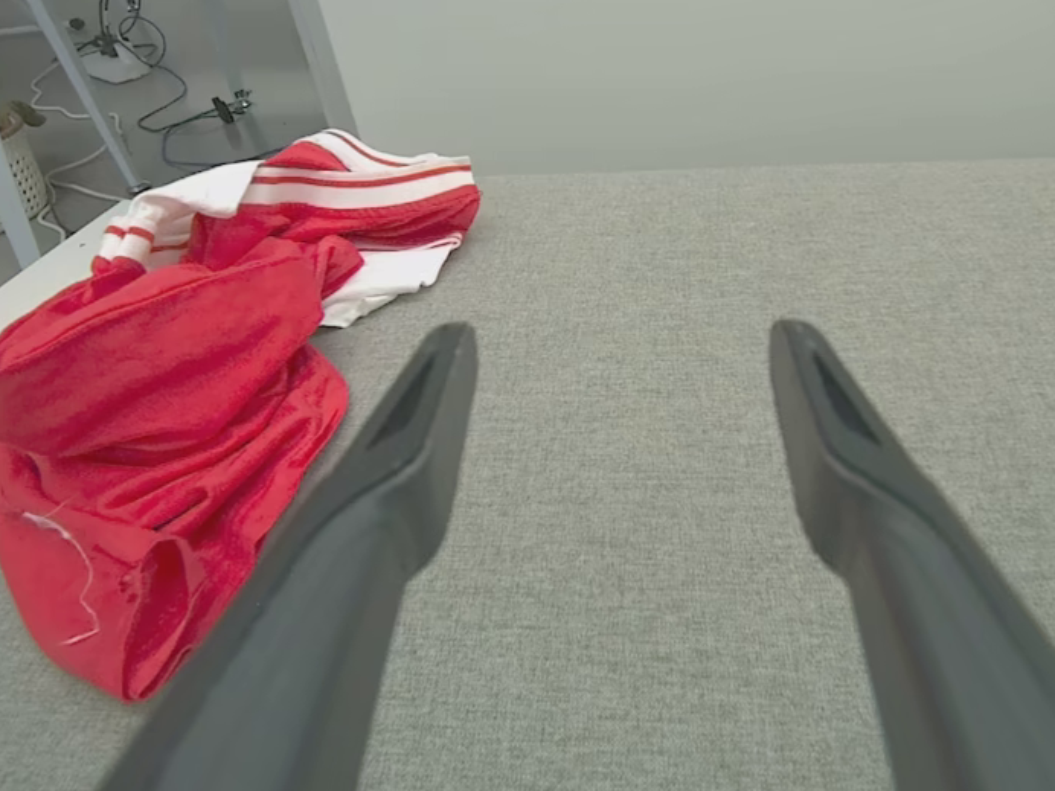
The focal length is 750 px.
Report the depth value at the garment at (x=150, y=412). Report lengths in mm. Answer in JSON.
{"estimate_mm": 260}
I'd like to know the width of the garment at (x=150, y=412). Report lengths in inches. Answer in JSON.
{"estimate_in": 4.2}
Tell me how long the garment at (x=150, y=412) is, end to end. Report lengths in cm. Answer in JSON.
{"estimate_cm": 23.8}
